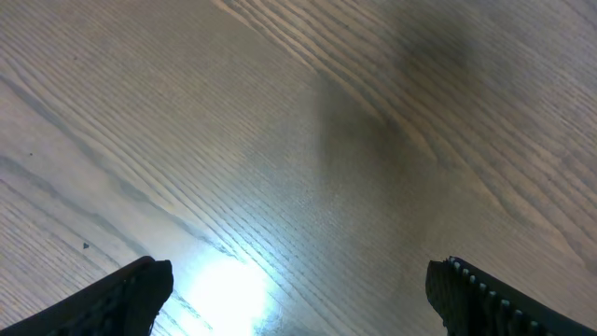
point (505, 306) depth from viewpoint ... 0.068 m
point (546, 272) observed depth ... 0.271 m
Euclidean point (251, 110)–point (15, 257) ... 0.267 m
